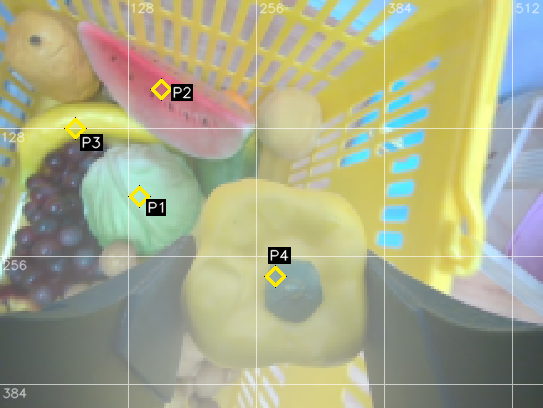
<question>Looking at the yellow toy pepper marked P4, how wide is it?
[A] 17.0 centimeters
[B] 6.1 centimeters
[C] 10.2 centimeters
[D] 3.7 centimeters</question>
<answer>[B]</answer>
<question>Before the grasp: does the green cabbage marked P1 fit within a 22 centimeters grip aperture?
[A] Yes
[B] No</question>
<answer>[A]</answer>
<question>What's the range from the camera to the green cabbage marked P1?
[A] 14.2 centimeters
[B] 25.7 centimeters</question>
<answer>[B]</answer>
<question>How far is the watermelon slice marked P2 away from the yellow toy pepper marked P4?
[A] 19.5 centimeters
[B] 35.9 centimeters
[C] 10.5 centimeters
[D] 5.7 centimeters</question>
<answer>[A]</answer>
